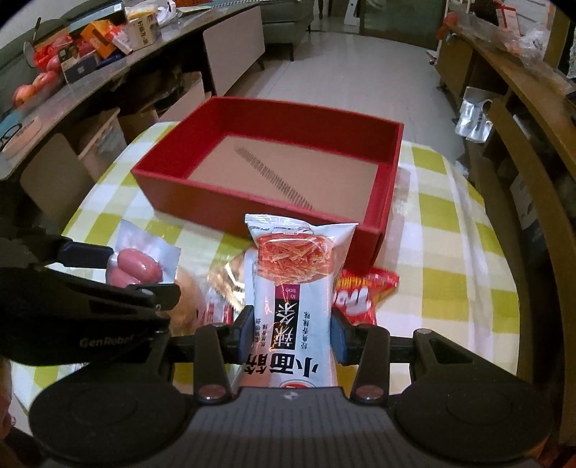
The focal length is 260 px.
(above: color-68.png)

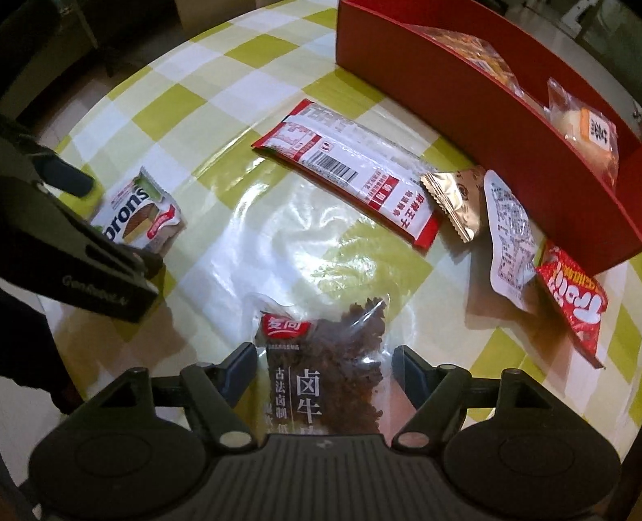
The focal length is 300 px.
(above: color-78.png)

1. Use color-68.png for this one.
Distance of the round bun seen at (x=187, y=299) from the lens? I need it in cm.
21.9 cm
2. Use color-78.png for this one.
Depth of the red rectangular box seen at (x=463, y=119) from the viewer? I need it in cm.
17.9 cm
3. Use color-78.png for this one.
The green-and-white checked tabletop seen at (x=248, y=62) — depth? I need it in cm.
23.6 cm
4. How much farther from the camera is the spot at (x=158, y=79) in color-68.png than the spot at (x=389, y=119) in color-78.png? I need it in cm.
41.3 cm
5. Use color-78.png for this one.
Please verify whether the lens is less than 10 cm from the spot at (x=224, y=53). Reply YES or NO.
NO
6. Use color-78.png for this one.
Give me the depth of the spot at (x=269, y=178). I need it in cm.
18.7 cm
